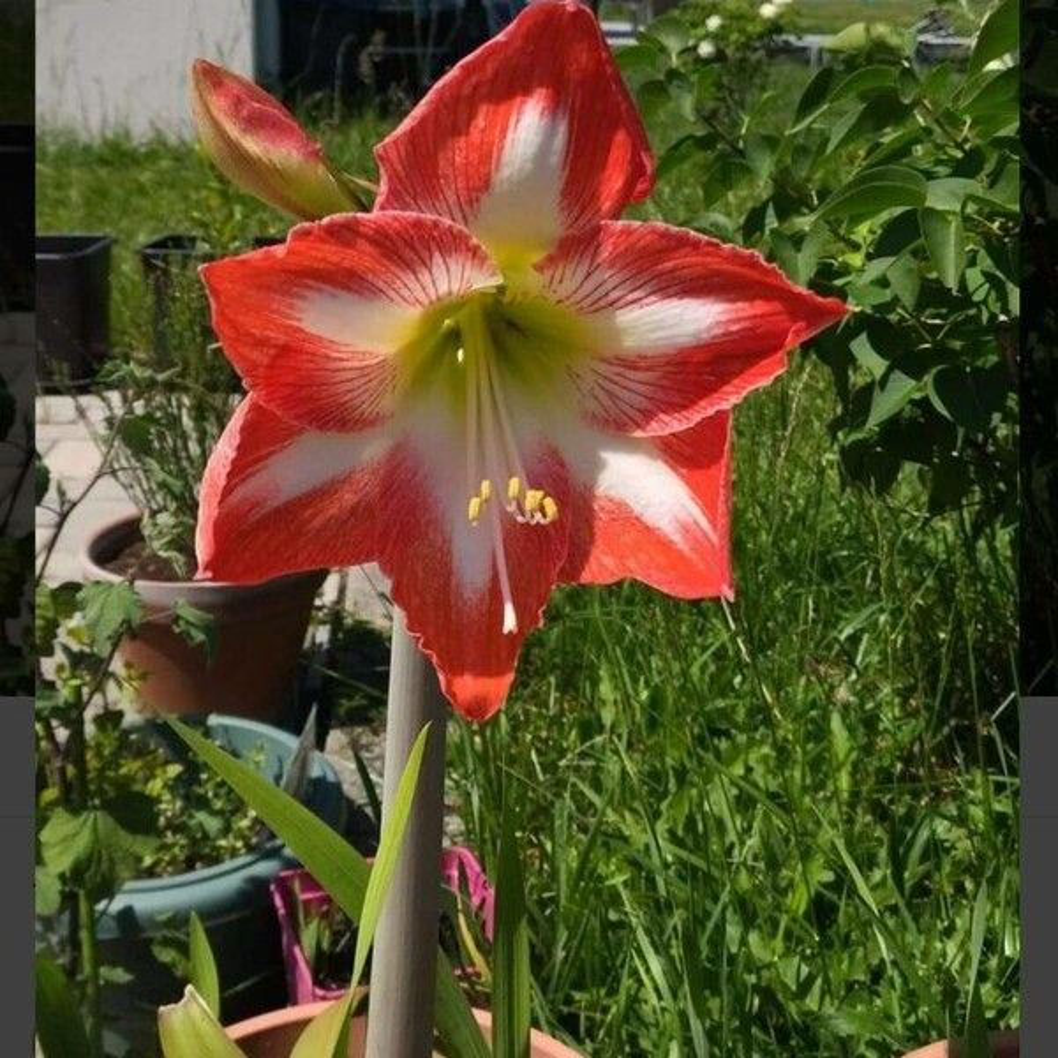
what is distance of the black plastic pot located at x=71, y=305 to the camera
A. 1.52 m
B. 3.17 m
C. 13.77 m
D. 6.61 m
B

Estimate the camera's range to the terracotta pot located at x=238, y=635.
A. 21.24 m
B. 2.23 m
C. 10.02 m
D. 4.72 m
B

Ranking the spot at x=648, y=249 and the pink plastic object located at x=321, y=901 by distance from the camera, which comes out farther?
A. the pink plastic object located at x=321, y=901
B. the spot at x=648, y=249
A

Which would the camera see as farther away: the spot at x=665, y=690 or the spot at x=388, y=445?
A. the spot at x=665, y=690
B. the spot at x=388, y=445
A

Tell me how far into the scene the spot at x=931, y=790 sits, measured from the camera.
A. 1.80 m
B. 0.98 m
A

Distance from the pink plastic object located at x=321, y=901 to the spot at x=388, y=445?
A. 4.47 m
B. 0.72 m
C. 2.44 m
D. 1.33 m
B

